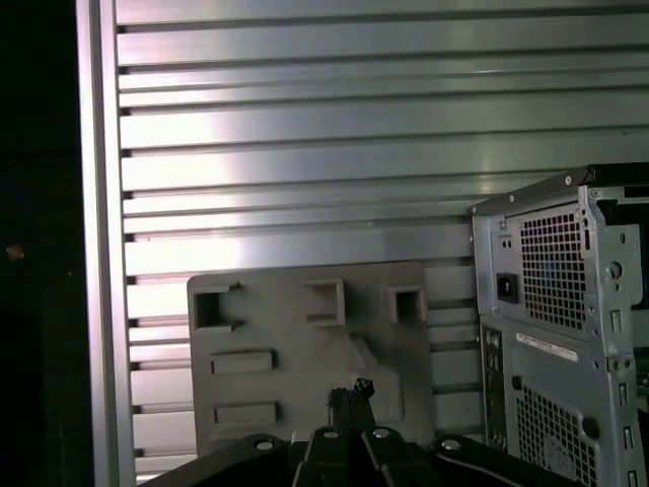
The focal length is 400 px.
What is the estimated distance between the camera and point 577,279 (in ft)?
0.807

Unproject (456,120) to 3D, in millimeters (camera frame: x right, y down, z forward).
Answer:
(127, -123, 381)

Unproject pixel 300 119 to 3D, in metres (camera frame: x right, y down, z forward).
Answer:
(-0.021, -0.122, 0.378)

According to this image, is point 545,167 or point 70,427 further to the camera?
point 70,427

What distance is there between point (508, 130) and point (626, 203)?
19.1 centimetres

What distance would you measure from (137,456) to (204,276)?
0.581 ft

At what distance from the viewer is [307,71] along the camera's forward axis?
37.9 centimetres

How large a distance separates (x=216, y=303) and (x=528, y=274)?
0.262m

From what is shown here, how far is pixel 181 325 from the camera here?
14.56 inches

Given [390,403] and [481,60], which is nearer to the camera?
[390,403]

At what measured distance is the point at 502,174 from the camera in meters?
0.381

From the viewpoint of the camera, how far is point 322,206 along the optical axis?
0.376m

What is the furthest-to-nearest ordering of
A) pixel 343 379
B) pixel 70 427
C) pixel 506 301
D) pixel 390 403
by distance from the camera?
pixel 70 427
pixel 343 379
pixel 506 301
pixel 390 403

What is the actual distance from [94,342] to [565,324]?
38.5cm

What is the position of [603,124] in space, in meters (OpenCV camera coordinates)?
(0.272, -0.121, 0.385)

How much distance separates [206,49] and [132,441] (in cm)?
37.3

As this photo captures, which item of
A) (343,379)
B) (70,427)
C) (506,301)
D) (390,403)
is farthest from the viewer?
(70,427)

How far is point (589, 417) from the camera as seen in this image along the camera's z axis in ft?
0.727

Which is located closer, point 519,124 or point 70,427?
point 519,124

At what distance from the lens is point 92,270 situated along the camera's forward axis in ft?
1.206

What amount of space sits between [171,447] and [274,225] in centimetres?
22.5

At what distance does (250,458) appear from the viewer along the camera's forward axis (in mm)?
104

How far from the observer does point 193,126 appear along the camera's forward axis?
37.6cm
